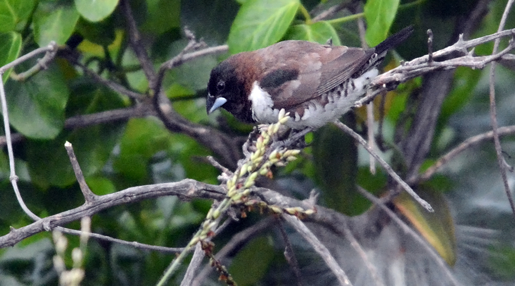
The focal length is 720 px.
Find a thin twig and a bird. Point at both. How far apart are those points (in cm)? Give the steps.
Thin twig: pixel (123, 241), depth ~ 25.4 cm
Bird: pixel (295, 80), depth ~ 32.8 cm
Gap in the image plane ~ 9.0 cm
Depth gap = 32.8 - 25.4 = 7.4 cm
Straight-line distance = sqrt(gap in the image plane**2 + depth gap**2) = sqrt(9.0**2 + 7.4**2) = 11.7 cm
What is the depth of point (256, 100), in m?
0.334
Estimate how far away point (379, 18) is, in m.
0.291
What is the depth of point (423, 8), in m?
0.336
